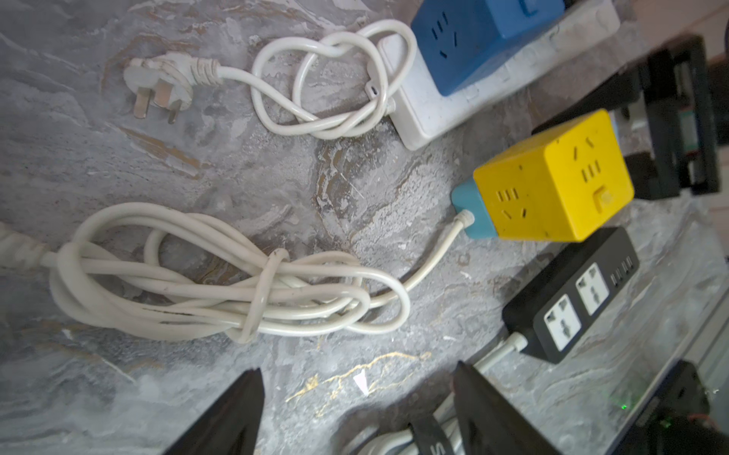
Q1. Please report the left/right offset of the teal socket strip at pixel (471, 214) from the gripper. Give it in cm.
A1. 9.6 cm to the right, more or less.

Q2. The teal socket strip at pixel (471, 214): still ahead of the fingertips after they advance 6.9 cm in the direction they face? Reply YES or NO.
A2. YES

